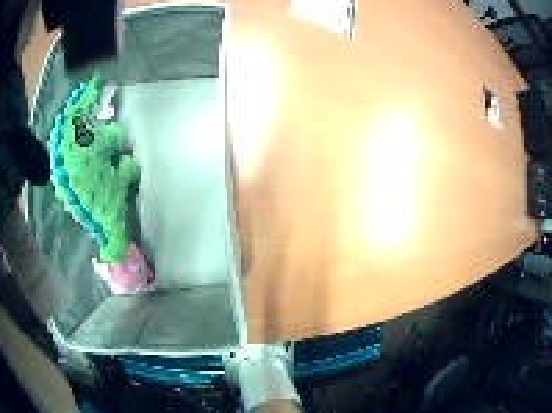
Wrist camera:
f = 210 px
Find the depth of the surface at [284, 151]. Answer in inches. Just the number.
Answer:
13.6
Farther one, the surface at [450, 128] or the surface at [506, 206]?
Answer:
surface at [506, 206]
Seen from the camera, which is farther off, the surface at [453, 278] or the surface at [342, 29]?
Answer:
surface at [453, 278]
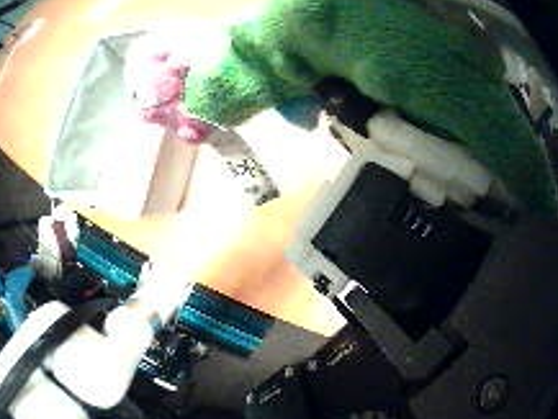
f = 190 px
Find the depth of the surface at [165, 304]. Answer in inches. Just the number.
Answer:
13.0
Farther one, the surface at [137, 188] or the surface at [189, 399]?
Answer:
surface at [189, 399]
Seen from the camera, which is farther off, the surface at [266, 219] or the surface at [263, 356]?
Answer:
surface at [263, 356]
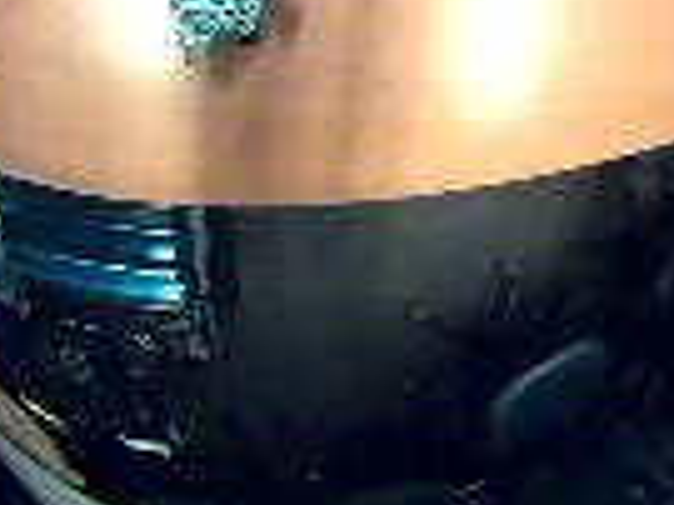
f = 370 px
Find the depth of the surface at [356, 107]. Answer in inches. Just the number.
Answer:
14.1
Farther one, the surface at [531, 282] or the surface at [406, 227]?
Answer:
surface at [531, 282]
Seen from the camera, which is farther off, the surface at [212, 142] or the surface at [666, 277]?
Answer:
surface at [666, 277]
